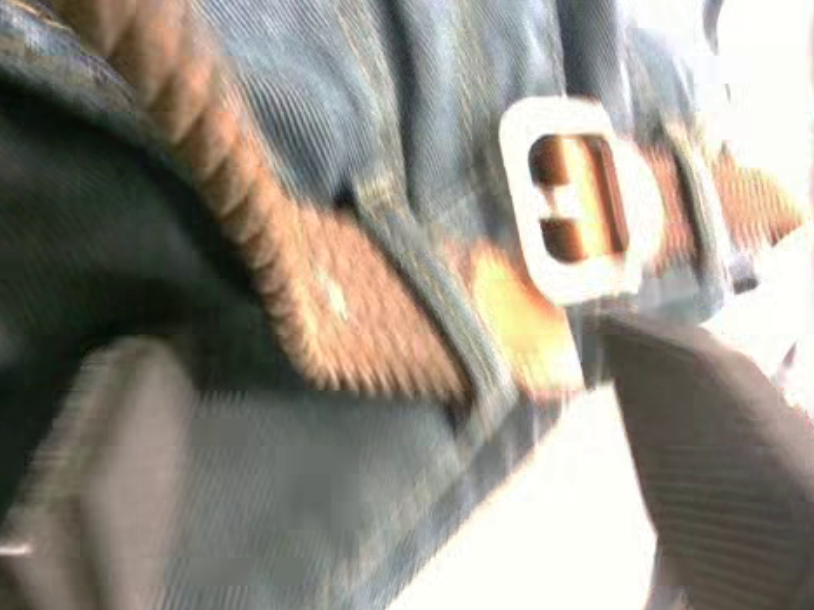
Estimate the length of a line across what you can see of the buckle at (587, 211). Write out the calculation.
Real size ≈ 5.0 cm
Edge pixels: (564, 97), (605, 297)
Apparent size = √((605 - 564)² + (297 - 97)²) = 204 px
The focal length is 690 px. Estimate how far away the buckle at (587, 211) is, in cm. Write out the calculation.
Distance from the camera = focal length × real size / apparent size = 690 × 5.0 / 204 = 16.9 cm
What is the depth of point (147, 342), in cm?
9.1
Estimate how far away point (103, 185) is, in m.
0.089
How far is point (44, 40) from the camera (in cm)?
7.9
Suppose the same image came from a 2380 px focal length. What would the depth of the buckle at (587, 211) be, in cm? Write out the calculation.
Distance from the camera = focal length × real size / apparent size = 2380 × 5.0 / 204 = 58.3 cm
